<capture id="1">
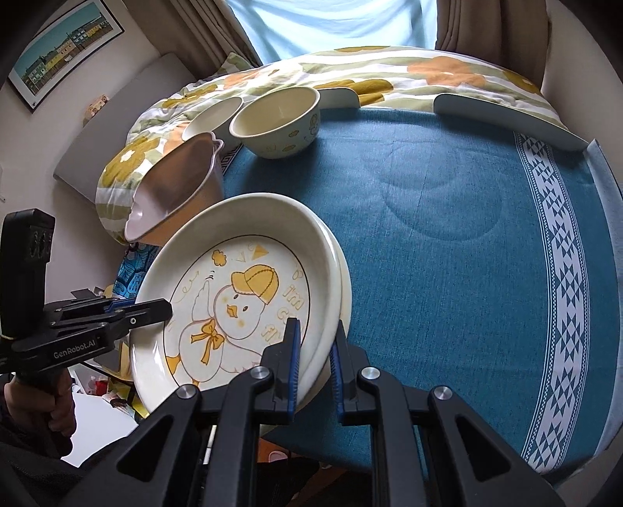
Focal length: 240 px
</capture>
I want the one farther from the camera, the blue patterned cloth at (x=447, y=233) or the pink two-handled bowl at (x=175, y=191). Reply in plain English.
the pink two-handled bowl
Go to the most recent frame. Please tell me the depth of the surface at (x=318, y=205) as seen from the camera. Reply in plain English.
Approximately 20.7 cm.
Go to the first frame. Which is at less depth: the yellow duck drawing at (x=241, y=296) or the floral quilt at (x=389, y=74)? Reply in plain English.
The yellow duck drawing is nearer.
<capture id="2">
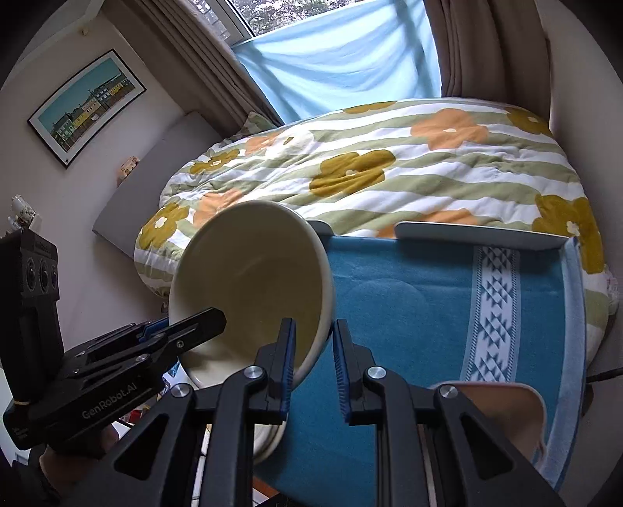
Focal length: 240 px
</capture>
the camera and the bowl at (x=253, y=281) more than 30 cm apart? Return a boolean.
false
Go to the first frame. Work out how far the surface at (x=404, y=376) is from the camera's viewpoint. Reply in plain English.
Maybe 13.3 cm.
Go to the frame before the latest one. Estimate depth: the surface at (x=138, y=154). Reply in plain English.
The surface at (x=138, y=154) sits about 62.4 cm away.
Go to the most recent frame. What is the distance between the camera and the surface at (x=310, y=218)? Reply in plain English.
Maybe 61.7 cm.
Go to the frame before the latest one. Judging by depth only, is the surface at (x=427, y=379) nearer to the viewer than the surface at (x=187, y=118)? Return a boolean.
true
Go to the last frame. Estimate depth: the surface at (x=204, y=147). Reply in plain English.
About 125.3 cm.
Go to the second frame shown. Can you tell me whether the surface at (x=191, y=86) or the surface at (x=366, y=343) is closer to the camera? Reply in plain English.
That's the surface at (x=366, y=343).
